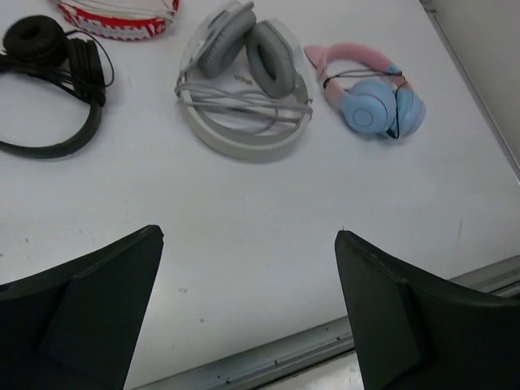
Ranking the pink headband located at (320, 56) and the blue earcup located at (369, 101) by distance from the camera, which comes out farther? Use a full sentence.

In this photo, of the pink headband located at (320, 56) and the blue earcup located at (369, 101), the more distant one is the pink headband.

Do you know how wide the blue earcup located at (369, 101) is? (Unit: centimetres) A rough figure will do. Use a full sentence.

The estimated width of the blue earcup located at (369, 101) is 8 cm.

